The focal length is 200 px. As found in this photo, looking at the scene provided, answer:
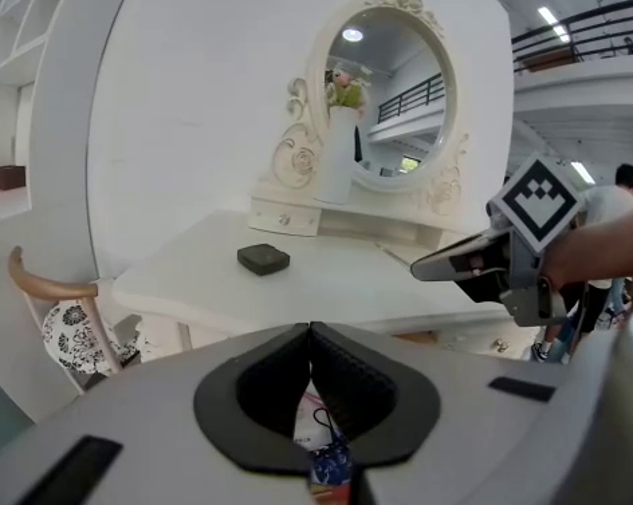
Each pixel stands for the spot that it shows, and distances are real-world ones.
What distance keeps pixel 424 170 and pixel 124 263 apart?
3.760 feet

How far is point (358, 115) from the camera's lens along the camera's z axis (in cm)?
42.5

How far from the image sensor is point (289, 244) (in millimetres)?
430

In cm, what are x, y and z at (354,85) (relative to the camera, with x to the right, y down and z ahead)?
(9.1, -37.9, 36.7)

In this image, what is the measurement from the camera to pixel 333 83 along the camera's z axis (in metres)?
0.39

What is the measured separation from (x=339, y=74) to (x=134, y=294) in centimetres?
57.1

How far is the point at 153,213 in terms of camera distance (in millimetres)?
550

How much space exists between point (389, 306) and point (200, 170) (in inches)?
23.75

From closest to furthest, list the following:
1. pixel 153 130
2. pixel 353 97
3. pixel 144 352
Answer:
pixel 144 352 < pixel 353 97 < pixel 153 130

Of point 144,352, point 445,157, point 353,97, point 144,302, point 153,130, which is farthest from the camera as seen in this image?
point 445,157

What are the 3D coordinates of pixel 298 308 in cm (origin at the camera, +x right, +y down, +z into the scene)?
(-2.2, 7.0, 24.6)

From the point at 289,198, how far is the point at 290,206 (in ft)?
0.06

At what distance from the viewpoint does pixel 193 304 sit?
0.21 meters

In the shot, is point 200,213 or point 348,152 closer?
point 348,152

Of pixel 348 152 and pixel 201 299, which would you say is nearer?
pixel 201 299

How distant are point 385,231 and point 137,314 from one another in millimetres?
649

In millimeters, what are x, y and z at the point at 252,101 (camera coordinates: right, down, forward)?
(-179, -424, 462)

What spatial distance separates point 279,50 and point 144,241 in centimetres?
76.3

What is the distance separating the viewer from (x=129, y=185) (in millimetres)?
503

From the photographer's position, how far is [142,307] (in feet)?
0.63

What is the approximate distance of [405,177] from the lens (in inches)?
23.60

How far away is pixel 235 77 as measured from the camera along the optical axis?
42.7 cm
